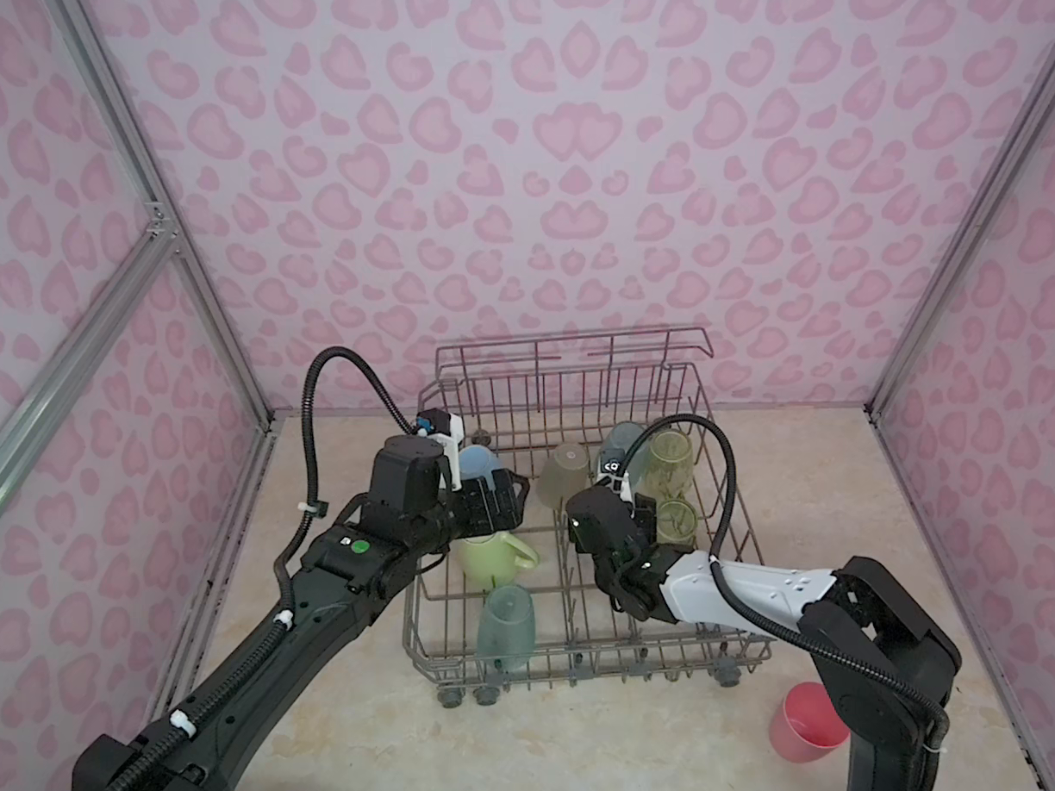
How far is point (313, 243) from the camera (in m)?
0.998
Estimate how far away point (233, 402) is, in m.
1.177
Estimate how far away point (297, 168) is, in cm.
91.3
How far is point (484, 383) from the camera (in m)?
1.067
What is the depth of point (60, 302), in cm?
76.7
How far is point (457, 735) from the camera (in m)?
0.854
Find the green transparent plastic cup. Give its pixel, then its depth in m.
(670, 468), 1.005 m
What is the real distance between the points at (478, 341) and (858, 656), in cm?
81.4
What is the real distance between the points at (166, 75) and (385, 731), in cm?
89.1
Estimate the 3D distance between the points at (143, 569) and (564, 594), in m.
0.603
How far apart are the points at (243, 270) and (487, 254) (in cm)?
38.9
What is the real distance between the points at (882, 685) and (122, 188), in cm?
104.7
